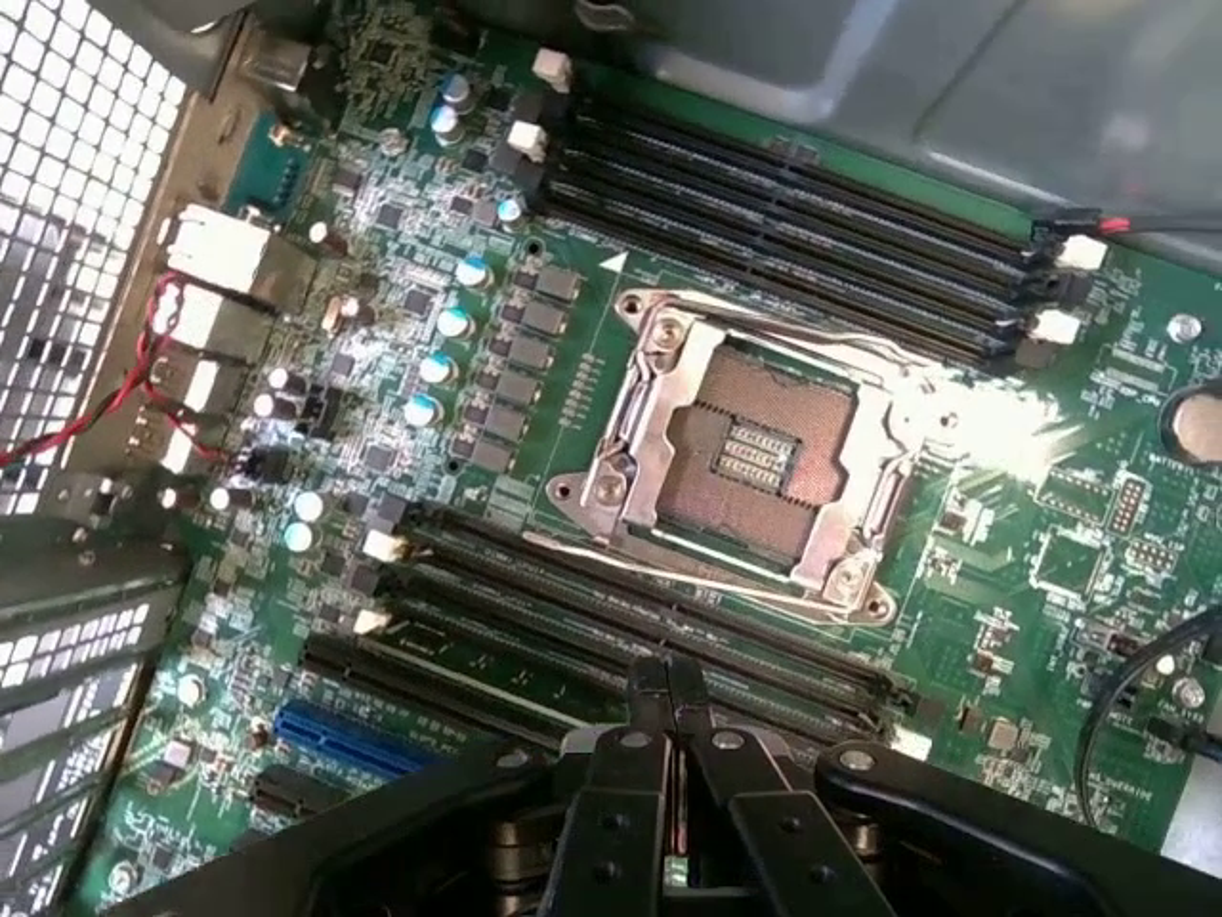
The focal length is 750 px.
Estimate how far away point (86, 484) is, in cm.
19.3
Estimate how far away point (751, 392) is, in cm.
20.9
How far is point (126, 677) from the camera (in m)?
0.21
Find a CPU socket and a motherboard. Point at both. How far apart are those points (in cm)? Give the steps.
CPU socket: at (760, 440), depth ≈ 21.0 cm
Motherboard: at (638, 371), depth ≈ 21.0 cm
Gap across the image ≈ 3.9 cm
Depth gap = 21.0 - 21.0 = 0.0 cm
Total distance = sqrt(gap across the image^2 + depth gap^2) = sqrt(3.9^2 + 0.0^2) = 3.9 cm
